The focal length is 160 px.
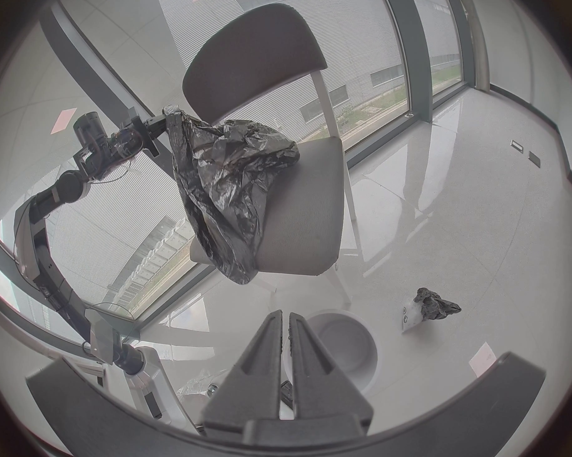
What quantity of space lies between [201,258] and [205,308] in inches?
26.71

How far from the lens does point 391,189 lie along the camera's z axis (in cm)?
71.3

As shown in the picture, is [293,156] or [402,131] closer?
[293,156]

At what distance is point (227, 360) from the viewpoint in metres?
0.601

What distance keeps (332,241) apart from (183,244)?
3.025ft

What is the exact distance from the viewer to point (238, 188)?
0.252 m

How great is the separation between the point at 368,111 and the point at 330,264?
3.476ft

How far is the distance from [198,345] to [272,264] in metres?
0.885

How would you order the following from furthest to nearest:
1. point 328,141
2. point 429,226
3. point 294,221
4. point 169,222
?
point 169,222 > point 429,226 > point 328,141 > point 294,221

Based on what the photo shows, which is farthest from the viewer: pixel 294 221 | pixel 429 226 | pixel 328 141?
pixel 429 226

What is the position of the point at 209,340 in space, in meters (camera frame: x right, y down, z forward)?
(-0.408, 0.594, 0.700)

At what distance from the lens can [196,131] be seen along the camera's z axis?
22.4cm

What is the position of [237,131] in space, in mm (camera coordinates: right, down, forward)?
(-80, -161, 236)

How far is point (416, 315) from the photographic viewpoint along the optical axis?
367 mm

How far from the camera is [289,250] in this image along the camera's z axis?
246 mm

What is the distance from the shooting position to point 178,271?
3.117 ft

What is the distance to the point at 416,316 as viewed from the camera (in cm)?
36.9

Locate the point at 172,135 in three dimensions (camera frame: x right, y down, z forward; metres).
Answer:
(-0.192, -0.159, 0.216)

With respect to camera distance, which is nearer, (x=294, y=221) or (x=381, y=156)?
(x=294, y=221)

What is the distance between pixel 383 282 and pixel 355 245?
0.192 m

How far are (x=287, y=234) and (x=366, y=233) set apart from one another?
0.532 meters

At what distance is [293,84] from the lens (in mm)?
579

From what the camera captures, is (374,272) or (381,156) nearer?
(374,272)
